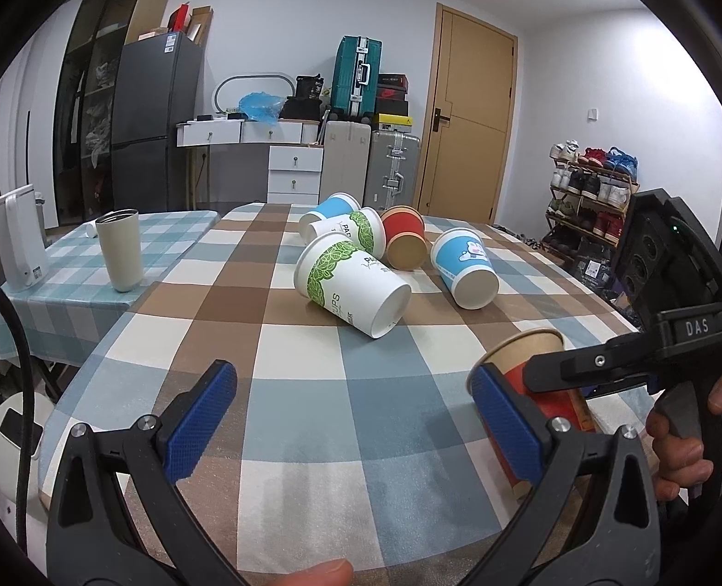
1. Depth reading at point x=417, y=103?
2.25 metres.
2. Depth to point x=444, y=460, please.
0.17 metres.
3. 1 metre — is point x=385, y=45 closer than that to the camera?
No.
